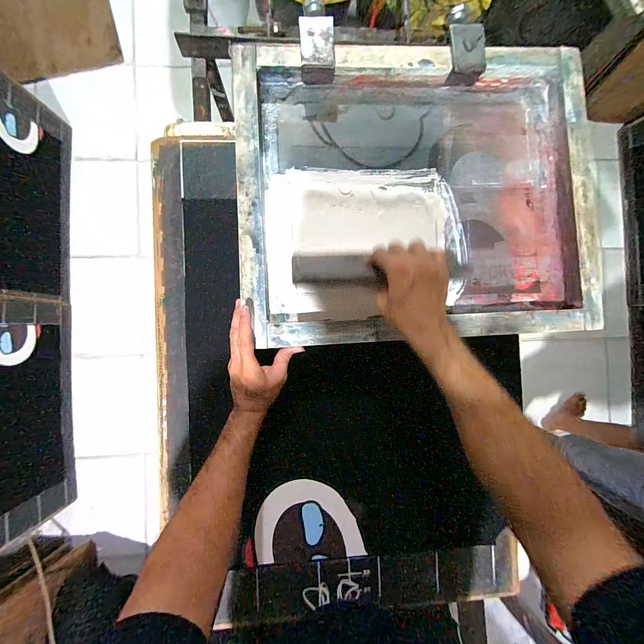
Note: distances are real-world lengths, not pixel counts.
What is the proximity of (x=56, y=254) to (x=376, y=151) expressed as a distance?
4.352 ft

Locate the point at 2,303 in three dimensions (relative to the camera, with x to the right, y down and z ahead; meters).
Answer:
(-1.039, -0.061, 0.963)

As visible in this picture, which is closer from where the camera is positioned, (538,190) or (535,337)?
(538,190)

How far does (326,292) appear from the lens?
0.472 metres

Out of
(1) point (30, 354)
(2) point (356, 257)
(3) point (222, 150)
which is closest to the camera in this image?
(2) point (356, 257)

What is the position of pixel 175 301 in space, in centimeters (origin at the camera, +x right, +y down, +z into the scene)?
(-23.8, -3.3, 48.2)

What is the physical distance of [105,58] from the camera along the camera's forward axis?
49.23 inches

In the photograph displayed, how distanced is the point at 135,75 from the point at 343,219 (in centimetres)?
140.5

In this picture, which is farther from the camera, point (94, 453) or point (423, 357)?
point (94, 453)

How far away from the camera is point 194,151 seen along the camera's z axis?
1.598ft

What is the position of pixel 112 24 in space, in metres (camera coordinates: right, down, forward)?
(-0.889, -1.262, 1.257)

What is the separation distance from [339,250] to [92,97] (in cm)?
145.8

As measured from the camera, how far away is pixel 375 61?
472mm

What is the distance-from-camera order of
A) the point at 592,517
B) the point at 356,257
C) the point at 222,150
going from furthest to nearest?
the point at 222,150 > the point at 356,257 > the point at 592,517

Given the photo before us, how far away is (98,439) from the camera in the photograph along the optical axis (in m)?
1.334

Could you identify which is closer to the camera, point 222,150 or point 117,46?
point 222,150

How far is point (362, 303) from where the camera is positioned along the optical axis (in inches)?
18.60

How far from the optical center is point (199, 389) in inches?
19.15

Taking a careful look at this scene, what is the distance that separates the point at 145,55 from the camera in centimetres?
126.2

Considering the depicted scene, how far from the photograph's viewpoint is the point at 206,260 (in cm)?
49.2

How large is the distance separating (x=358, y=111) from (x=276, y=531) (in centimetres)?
71.2

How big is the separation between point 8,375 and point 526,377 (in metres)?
2.051

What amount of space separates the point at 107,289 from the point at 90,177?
18.67 inches
